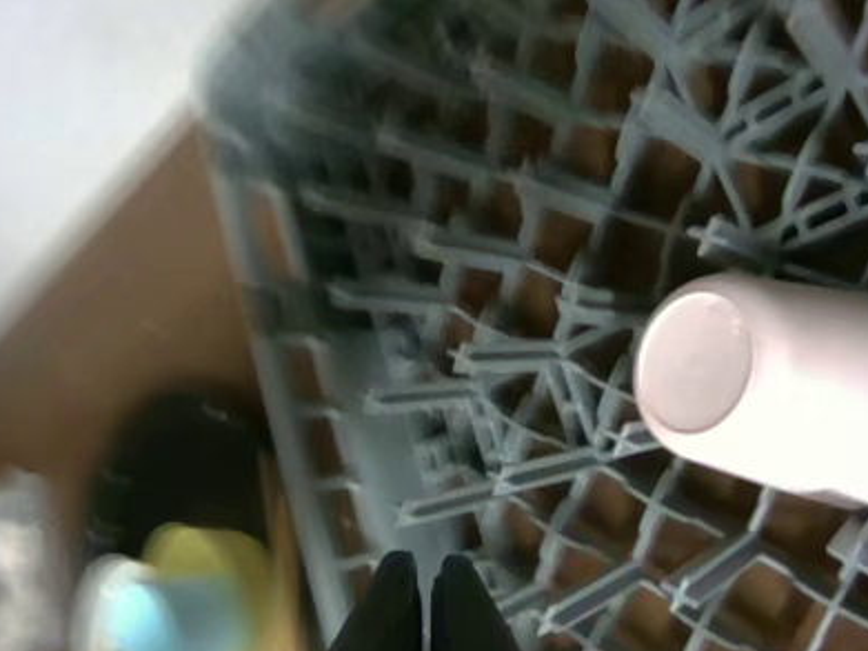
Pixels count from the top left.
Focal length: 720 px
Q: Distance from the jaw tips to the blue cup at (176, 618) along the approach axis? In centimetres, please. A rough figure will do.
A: around 25 cm
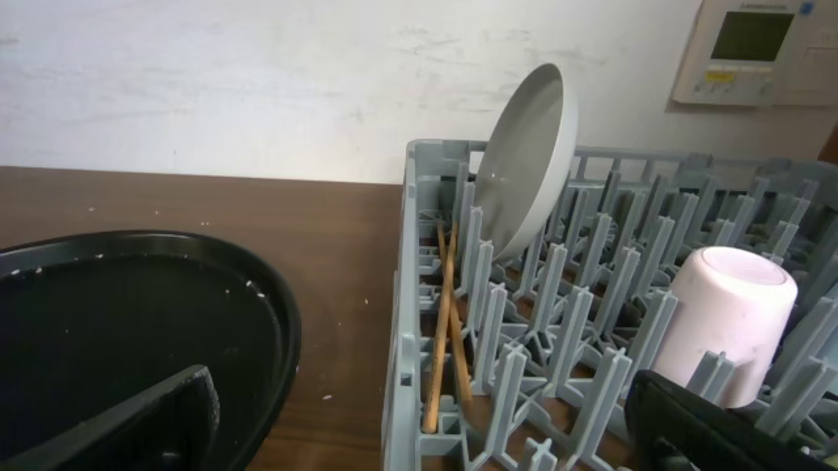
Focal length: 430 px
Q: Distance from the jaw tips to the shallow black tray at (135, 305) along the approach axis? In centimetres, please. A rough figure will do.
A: around 23 cm
